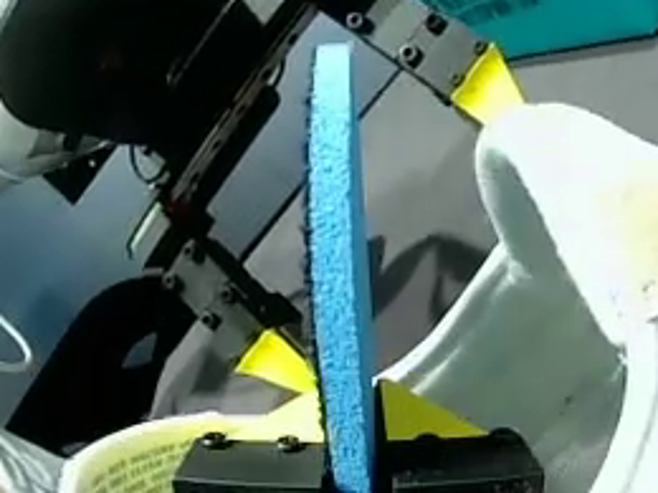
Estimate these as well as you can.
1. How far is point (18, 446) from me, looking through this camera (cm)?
107.6
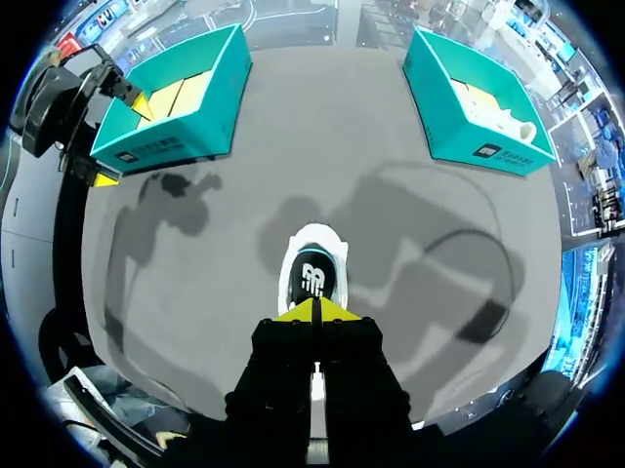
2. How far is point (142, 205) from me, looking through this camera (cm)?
35.8
